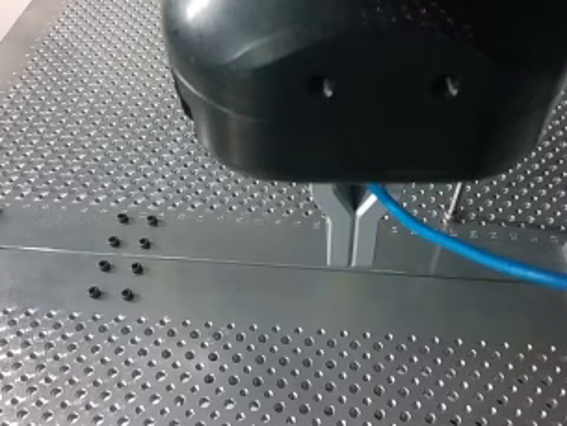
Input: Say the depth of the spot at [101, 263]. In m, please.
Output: around 0.545 m
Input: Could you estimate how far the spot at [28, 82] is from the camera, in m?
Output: around 0.741 m
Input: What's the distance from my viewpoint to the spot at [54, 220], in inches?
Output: around 23.0 in
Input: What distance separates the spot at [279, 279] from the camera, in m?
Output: around 0.533 m
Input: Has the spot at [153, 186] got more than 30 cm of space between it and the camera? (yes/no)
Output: yes
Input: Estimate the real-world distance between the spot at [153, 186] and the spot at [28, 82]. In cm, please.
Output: around 26.1 cm
